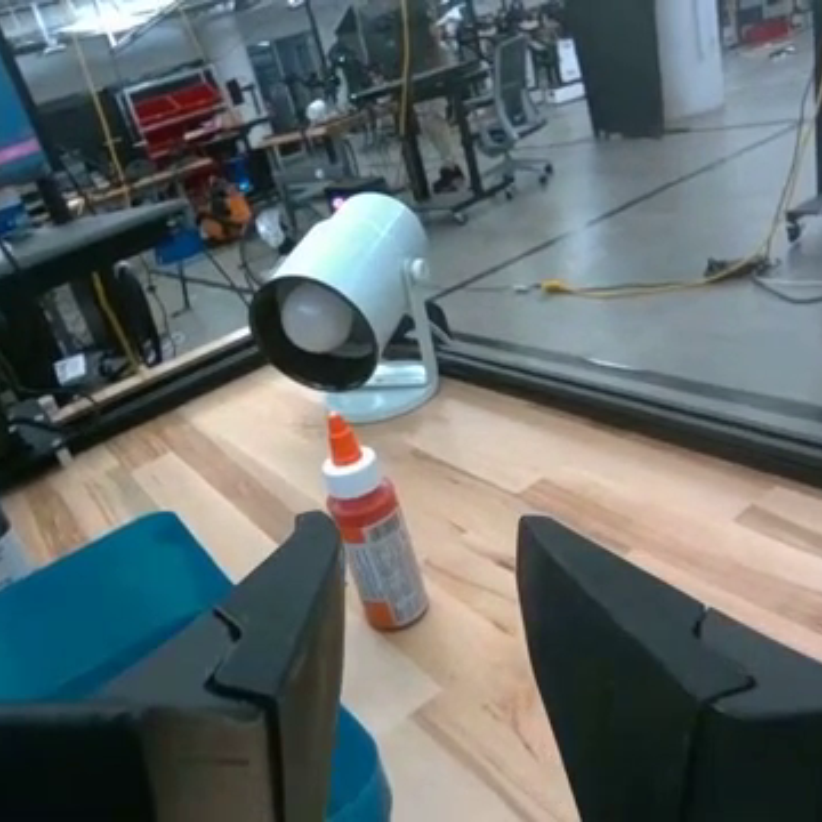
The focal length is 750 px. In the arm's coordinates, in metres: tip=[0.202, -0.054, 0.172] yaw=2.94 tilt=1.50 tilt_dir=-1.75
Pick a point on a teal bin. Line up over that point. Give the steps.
Teal bin: pixel (51, 635)
Where the gripper would land: below the image
Error right in the image ≈ -0.236 m
Error up in the image ≈ 0.240 m
Image right, in the arm's axes = (cos(yaw), sin(yaw)) = (cos(2.94), sin(2.94)) = (-0.980, 0.200)
Image up, in the arm's axes = (-sin(yaw), cos(yaw)) = (-0.200, -0.980)
Move = error right × image right + error up × image up = -0.236 × (-0.980, 0.200) + 0.240 × (-0.200, -0.980) = (0.183, -0.282) m
Target = tip + move = (0.202, -0.054) + (0.183, -0.282) = (0.385, -0.336) m
Length of the move = √(0.183² + (-0.282)²) = 0.336 m
Lined up to begin with (within 0.02 m)? 0.336 ≥ 0.02, so no
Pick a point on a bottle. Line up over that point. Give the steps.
Bottle: pixel (366, 512)
Where the gripper would land: below the image
Error right in the image ≈ -0.038 m
Error up in the image ≈ 0.216 m
Image right, in the arm's axes = (cos(yaw), sin(yaw)) = (cos(2.94), sin(2.94)) = (-0.980, 0.200)
Image up, in the arm's axes = (-sin(yaw), cos(yaw)) = (-0.200, -0.980)
Move = error right × image right + error up × image up = -0.038 × (-0.980, 0.200) + 0.216 × (-0.200, -0.980) = (-0.006, -0.219) m
Target = tip + move = (0.202, -0.054) + (-0.006, -0.219) = (0.196, -0.273) m
Length of the move = √((-0.006)² + (-0.219)²) = 0.219 m
Lined up to begin with (within 0.02 m)? 0.219 ≥ 0.02, so no
